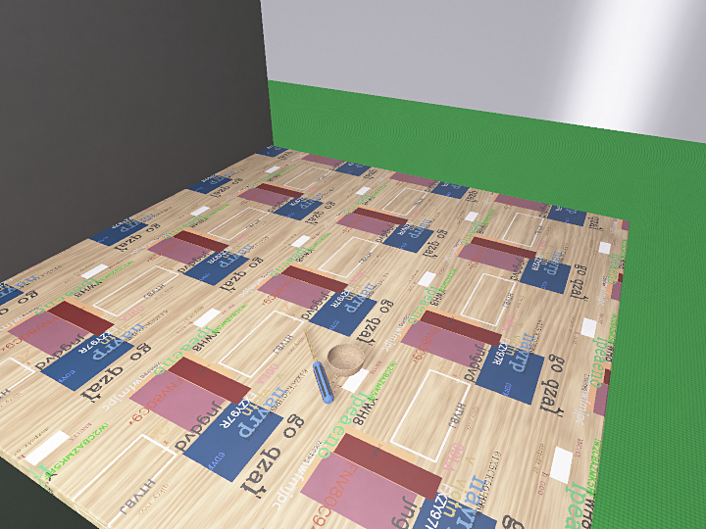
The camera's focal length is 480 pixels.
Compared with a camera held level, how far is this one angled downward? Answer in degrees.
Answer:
Approximately 34 degrees
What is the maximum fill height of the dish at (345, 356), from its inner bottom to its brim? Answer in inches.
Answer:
Approximately 0.7 in
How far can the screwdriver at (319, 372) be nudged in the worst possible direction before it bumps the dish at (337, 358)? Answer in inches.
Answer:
Approximately 0.3 in
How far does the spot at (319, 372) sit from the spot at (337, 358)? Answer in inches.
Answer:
Approximately 1.8 in
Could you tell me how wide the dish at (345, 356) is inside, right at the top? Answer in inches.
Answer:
Approximately 2.0 in
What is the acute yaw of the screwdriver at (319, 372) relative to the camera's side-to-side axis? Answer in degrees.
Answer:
Approximately 73 degrees
